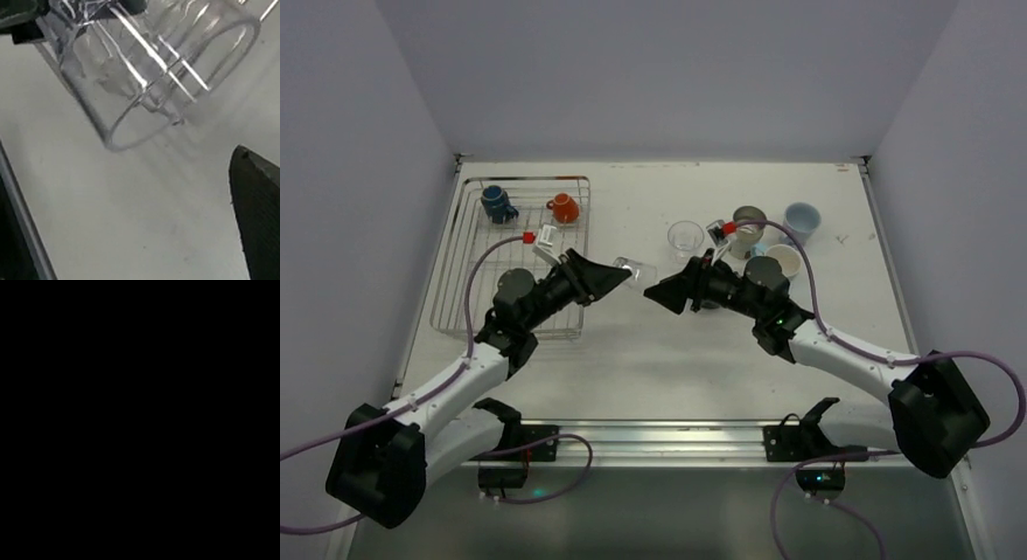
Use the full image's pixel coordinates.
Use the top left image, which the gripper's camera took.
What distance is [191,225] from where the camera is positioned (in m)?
0.380

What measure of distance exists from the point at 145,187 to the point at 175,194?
0.102ft

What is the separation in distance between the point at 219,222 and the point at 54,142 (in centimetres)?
21.2

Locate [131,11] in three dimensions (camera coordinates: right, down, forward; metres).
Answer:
(-0.002, -0.038, 0.156)

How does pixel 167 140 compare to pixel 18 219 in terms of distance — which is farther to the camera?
pixel 18 219

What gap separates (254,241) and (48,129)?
0.423 m

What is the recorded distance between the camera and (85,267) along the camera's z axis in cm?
43.4

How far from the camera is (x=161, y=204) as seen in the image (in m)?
0.405

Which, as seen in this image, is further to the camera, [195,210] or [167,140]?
[167,140]

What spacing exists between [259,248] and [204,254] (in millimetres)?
244

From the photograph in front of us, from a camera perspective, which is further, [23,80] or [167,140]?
[23,80]

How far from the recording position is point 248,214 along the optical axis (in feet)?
0.444

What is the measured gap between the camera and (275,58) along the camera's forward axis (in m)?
0.381

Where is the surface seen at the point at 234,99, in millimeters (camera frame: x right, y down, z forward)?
(69, -30, 393)

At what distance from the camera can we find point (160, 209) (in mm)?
403

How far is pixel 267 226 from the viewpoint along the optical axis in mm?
120

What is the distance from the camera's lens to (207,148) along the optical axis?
39.4 centimetres

